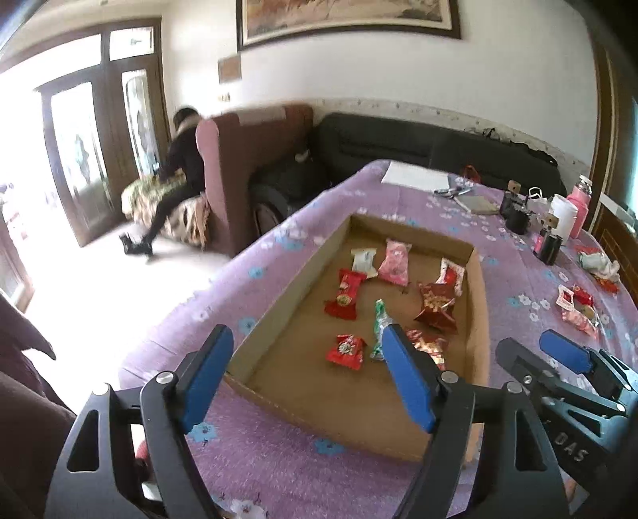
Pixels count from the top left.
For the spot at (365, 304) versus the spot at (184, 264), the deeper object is the spot at (184, 264).
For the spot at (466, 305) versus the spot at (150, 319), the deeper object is the spot at (150, 319).
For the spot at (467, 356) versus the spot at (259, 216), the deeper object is the spot at (259, 216).
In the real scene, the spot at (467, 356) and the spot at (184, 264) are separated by 1672mm, point to point.
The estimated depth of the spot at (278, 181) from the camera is 1311mm.
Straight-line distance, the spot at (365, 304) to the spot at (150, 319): 1332mm.
